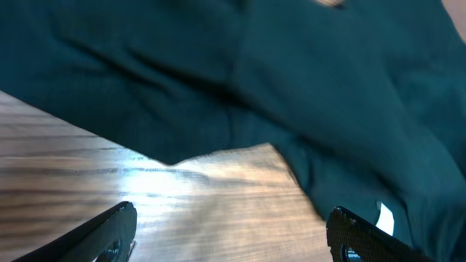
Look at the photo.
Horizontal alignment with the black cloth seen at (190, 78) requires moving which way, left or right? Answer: Left
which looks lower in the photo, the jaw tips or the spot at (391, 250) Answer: The spot at (391, 250)
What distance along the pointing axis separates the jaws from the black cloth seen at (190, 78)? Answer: 0.073 m
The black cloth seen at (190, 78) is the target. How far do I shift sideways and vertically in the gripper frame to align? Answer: Left: 0.026 m, up: 0.038 m
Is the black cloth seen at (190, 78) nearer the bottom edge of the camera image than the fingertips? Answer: No
